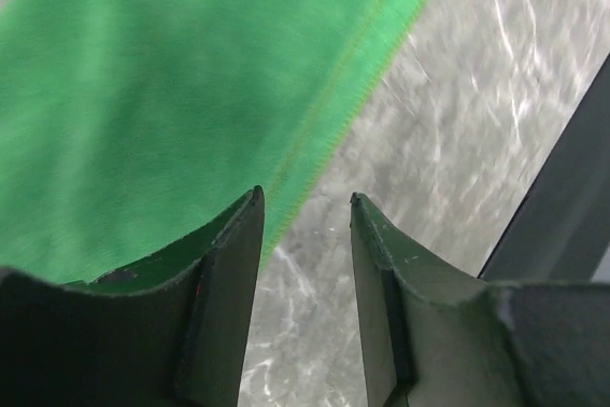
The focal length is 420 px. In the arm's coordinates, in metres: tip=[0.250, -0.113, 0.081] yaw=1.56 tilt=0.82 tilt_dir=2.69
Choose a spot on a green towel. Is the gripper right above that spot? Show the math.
Green towel: at (192, 46)
Spot straight below the gripper: (254, 165)
Offset right in the picture ≈ -0.029 m
Offset up in the picture ≈ 0.057 m
Picture right, in the arm's axes = (cos(yaw), sin(yaw)) = (cos(1.56), sin(1.56)) = (0.011, 1.000)
Picture up, in the arm's axes = (-sin(yaw), cos(yaw)) = (-1.000, 0.011)
Move = offset right × picture right + offset up × picture up = -0.029 × (0.011, 1.000) + 0.057 × (-1.000, 0.011) = (-0.057, -0.028) m
Goal = tip + move = (0.250, -0.113) + (-0.057, -0.028) = (0.193, -0.141) m
Distance to move = √((-0.057)² + (-0.028)²) = 0.064 m
Lined up (within 0.02 m)? 0.064 ≥ 0.02, so no
